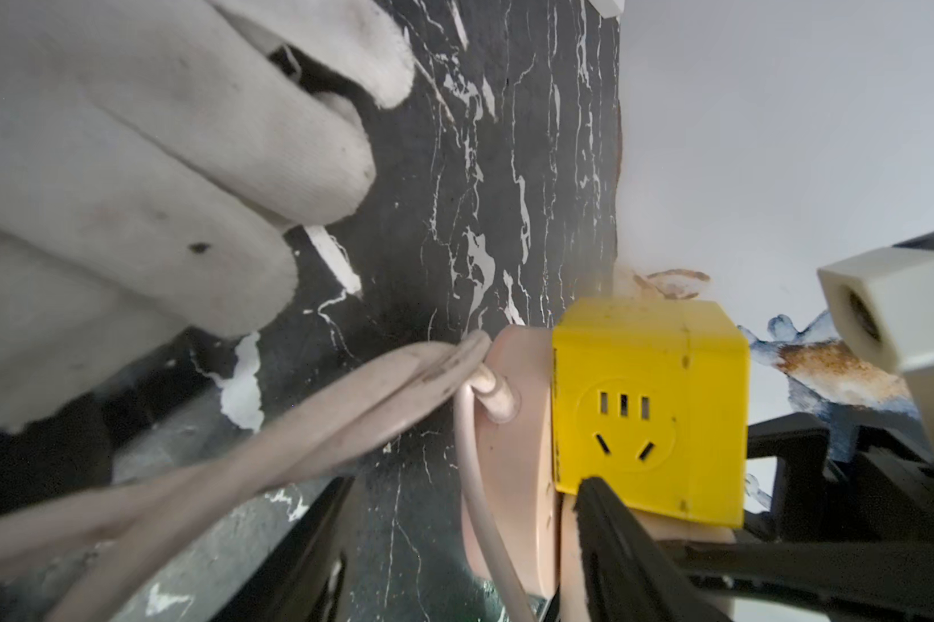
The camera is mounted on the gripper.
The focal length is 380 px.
**In end-effector terms, how much left/right and up/down until the tool tip points at the yellow cube adapter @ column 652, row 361?**
Right 57 millimetres and up 13 millimetres

**How much further along its pointing direction must the tool tip go to reach the level of the yellow cube adapter?**
~34 millimetres

